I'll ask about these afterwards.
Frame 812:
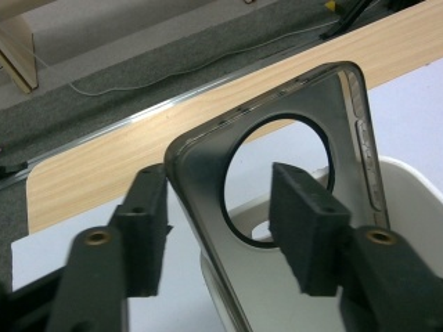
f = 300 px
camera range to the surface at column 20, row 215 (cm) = 103
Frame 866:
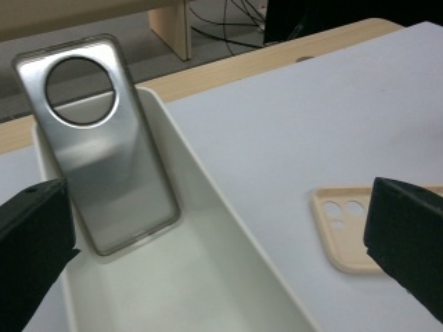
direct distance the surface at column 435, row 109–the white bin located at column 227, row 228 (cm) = 36
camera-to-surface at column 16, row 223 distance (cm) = 6
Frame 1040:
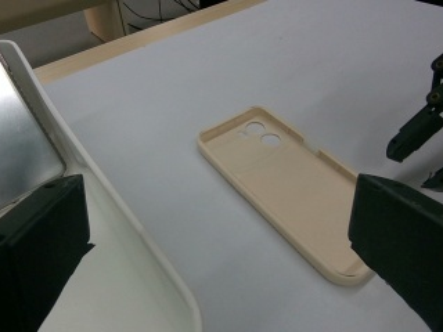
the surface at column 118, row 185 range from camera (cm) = 25
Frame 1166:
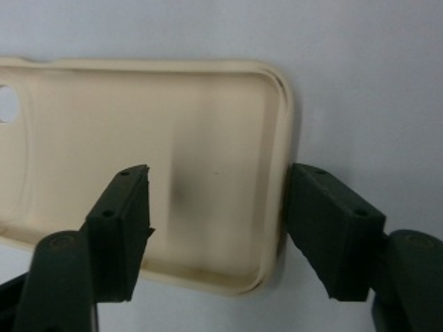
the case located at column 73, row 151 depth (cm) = 13
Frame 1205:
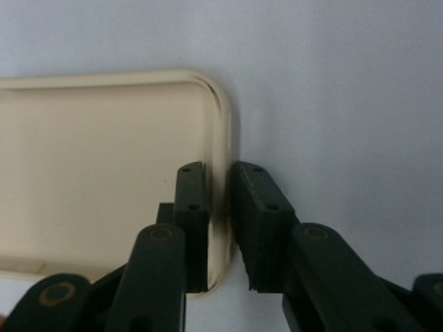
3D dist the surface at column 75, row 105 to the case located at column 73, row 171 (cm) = 3
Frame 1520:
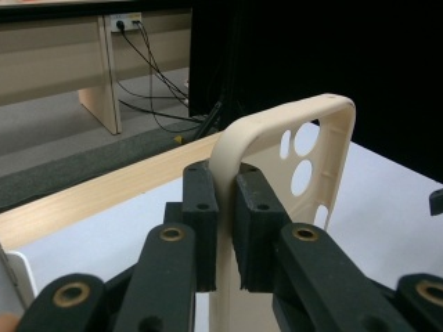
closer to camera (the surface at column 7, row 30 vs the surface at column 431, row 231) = surface at column 431, row 231
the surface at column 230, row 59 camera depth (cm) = 145
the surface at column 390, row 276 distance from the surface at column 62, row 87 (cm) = 159
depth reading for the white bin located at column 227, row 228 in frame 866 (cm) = 18
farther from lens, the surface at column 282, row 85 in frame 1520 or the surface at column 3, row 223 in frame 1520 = surface at column 282, row 85 in frame 1520
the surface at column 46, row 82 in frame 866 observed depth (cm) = 21
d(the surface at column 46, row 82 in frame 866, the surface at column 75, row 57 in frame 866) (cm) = 3
